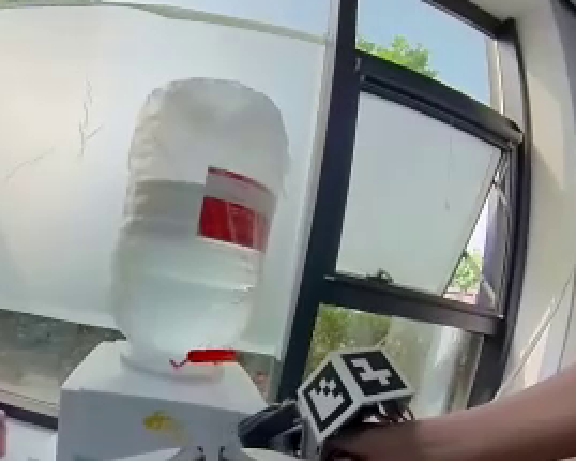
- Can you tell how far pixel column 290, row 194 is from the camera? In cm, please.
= 115.3
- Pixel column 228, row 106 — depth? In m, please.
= 0.494
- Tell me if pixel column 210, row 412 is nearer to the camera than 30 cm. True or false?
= False.
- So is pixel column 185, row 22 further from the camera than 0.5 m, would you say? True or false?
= True.
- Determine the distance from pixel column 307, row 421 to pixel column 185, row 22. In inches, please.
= 54.1
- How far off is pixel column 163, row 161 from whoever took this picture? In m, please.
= 0.450
